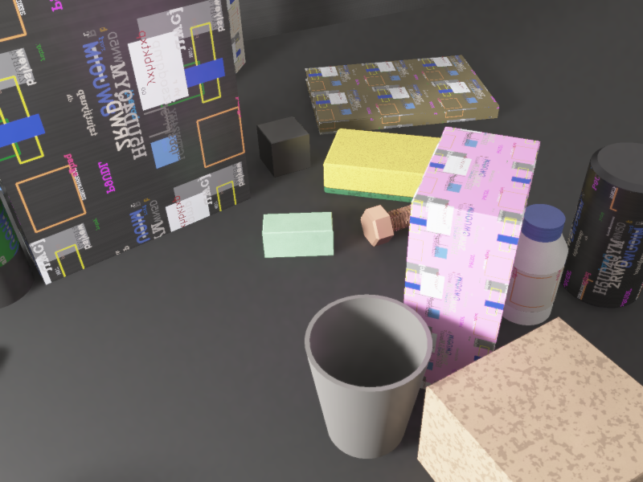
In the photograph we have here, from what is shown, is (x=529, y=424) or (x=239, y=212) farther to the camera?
(x=239, y=212)

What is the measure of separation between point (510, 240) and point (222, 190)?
0.342 metres

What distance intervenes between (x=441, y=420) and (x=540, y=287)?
6.46 inches

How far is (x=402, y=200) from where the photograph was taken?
0.642 meters

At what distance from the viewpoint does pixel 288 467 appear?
42.2 cm

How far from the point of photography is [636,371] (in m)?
0.474

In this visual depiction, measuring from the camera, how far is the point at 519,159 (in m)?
0.396

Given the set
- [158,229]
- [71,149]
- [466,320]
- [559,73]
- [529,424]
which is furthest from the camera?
[559,73]

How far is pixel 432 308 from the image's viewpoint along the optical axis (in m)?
0.412

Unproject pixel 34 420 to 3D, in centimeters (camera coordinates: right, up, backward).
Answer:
(-20.5, -12.8, -45.6)

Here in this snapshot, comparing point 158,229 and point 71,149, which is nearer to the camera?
point 71,149

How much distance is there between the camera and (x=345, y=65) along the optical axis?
2.809 ft

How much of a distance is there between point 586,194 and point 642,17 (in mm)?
673

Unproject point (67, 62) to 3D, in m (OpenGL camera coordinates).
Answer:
(-0.190, 0.133, -0.476)

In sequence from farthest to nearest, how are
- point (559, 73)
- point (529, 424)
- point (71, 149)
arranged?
1. point (559, 73)
2. point (71, 149)
3. point (529, 424)

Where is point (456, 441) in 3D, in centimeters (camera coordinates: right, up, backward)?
(7.7, -11.5, -36.5)

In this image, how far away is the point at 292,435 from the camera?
0.440m

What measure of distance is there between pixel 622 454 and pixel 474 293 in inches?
4.61

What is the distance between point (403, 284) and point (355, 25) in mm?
590

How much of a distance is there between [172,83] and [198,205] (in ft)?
0.421

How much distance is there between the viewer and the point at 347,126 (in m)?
0.748

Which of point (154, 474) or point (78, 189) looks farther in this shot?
point (78, 189)

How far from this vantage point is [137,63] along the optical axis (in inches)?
20.01
